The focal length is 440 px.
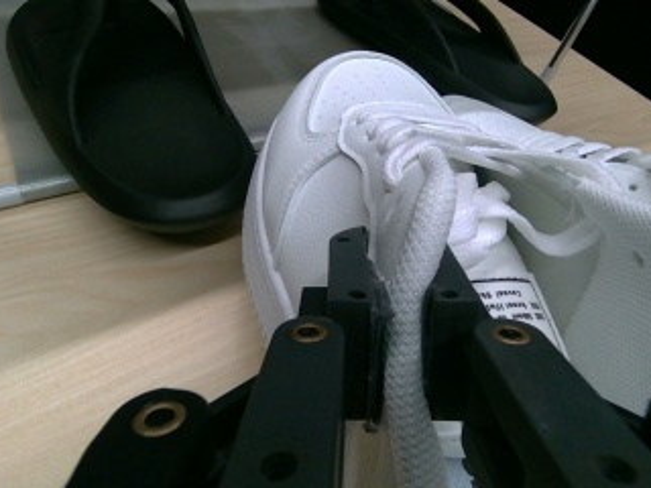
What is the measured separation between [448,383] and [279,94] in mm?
311

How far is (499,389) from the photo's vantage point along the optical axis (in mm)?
62

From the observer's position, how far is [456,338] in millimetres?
79

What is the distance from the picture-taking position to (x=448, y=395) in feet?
0.264

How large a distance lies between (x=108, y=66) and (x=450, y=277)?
0.278m

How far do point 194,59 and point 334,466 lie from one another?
288 mm

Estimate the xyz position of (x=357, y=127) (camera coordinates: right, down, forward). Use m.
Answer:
(0.012, -0.044, 0.165)

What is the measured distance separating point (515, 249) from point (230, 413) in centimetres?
11.5

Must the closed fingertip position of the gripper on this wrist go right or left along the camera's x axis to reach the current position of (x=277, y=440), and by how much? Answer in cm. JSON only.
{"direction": "left", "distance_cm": 2.1}

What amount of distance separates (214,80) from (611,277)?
0.238m

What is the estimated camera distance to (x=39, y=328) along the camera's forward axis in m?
0.203

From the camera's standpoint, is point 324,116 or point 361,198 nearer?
point 361,198

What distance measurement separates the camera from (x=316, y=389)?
0.061 m

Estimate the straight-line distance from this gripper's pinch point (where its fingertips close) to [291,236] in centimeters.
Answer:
6.0

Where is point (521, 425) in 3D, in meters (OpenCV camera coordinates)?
(0.025, 0.023, 0.055)

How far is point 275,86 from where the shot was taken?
1.173 feet

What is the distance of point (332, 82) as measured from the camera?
18.6cm

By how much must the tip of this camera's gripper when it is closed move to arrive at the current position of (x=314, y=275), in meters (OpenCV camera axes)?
(-0.019, 0.003, 0.038)

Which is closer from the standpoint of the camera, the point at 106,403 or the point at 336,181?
the point at 336,181

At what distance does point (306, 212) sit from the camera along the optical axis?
0.164 metres

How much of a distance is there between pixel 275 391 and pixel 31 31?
34.8 cm

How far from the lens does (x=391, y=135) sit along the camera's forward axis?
148 mm

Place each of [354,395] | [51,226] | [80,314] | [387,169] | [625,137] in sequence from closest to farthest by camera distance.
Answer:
[354,395]
[387,169]
[80,314]
[51,226]
[625,137]

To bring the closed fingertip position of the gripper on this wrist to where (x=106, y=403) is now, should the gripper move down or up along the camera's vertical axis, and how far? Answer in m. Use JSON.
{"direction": "down", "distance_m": 0.059}

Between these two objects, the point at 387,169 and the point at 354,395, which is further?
the point at 387,169

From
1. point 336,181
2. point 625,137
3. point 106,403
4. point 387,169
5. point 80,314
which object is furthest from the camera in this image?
point 625,137

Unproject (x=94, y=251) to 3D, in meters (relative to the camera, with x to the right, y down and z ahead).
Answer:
(-0.119, 0.004, 0.233)
